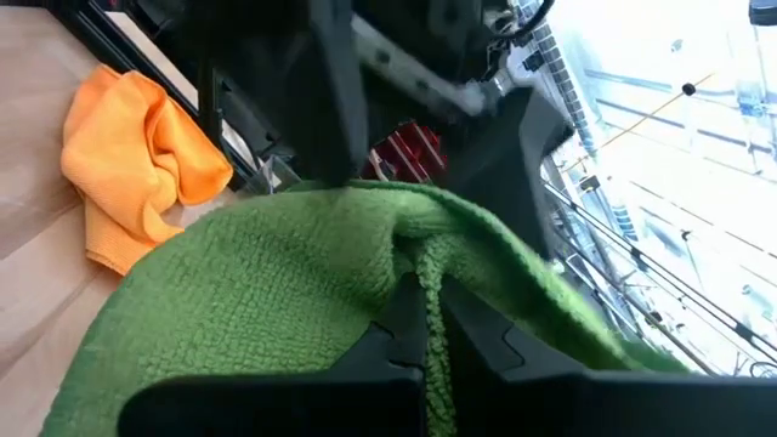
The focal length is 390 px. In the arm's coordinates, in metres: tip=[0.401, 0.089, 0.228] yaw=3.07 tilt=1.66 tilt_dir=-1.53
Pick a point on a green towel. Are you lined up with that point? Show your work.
Green towel: pixel (418, 262)
Spot straight below the gripper: (429, 287)
Offset right in the picture ~ -0.010 m
Offset up in the picture ~ -0.005 m (measured in the arm's xy plane; from this camera angle, the point appears above the landing spot)
Picture right, in the arm's axes = (cos(yaw), sin(yaw)) = (cos(3.07), sin(3.07)) = (-0.997, 0.072)
Picture up, in the arm's axes = (-sin(yaw), cos(yaw)) = (-0.072, -0.997)
Move = offset right * picture right + offset up * picture up = -0.010 * (-0.997, 0.072) + (-0.005) * (-0.072, -0.997) = (0.010, 0.004) m
Goal = tip + move = (0.401, 0.089) + (0.010, 0.004) = (0.411, 0.093) m
Length of the move = sqrt(0.010**2 + 0.004**2) = 0.011 m
Lined up (within 0.02 m)? 0.011 < 0.02, so yes
